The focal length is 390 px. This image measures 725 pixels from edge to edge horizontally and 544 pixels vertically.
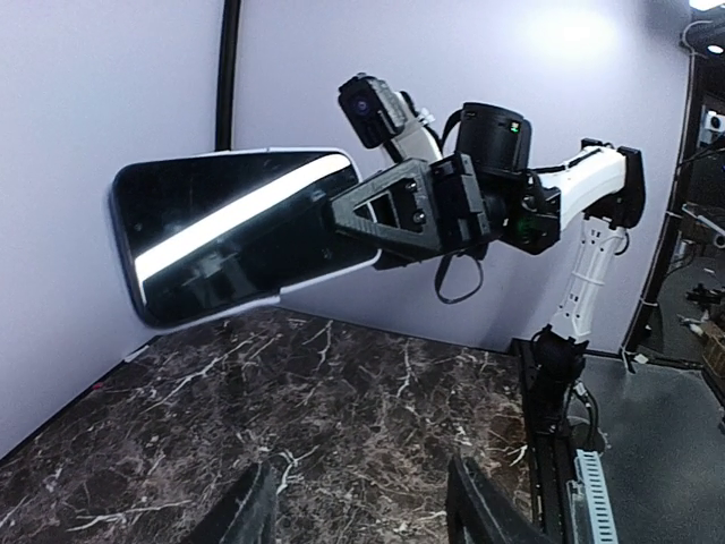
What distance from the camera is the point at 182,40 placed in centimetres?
63.8

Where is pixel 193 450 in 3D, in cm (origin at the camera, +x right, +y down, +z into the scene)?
(-22.4, 24.7, 47.4)

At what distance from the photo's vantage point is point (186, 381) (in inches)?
23.93

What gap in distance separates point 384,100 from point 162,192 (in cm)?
17.3

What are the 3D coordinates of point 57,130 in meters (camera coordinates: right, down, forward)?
(-0.439, -0.211, 0.434)

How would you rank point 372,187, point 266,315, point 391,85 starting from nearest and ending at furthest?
point 372,187 → point 391,85 → point 266,315

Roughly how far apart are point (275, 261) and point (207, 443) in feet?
1.415

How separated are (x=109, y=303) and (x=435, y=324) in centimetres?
68.8

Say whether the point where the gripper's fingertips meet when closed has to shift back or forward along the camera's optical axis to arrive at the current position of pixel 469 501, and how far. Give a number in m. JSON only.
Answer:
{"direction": "back", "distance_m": 0.025}

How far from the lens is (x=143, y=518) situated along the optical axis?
35.5 cm

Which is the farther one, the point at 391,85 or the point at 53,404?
the point at 391,85

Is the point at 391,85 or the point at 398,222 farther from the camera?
the point at 391,85

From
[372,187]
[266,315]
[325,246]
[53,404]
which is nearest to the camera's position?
[325,246]

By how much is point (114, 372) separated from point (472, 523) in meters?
0.710

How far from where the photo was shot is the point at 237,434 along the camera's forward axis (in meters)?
0.516

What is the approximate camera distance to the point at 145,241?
0.465ft

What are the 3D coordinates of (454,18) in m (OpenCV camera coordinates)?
(0.198, -0.496, 0.631)

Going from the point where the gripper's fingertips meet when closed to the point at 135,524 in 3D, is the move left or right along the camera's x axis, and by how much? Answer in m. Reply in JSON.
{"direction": "left", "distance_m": 0.261}

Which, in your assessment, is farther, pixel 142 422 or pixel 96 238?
pixel 96 238

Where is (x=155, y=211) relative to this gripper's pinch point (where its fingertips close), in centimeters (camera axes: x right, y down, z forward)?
(-8.5, -8.0, 5.4)

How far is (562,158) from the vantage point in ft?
2.197

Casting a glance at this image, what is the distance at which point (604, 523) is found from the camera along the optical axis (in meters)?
0.374

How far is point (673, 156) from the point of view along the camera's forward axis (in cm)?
58.5

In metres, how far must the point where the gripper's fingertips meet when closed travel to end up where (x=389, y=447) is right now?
0.478

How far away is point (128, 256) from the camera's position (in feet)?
0.450

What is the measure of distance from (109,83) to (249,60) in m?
0.363

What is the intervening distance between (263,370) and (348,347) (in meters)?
0.178
